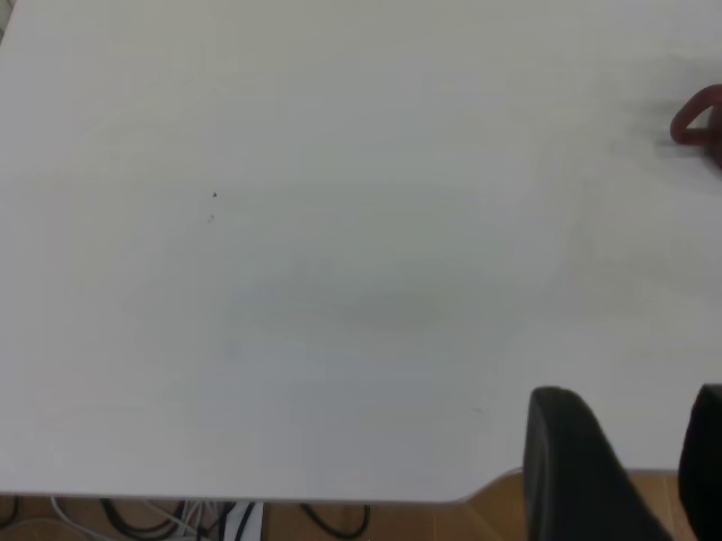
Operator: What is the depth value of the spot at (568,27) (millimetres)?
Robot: 626 mm
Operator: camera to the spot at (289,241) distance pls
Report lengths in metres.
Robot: 0.539 m
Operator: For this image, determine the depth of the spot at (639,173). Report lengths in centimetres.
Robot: 55.5 cm
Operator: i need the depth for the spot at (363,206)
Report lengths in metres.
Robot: 0.550 m
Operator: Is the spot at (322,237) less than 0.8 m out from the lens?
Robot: yes
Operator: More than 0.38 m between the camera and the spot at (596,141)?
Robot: yes
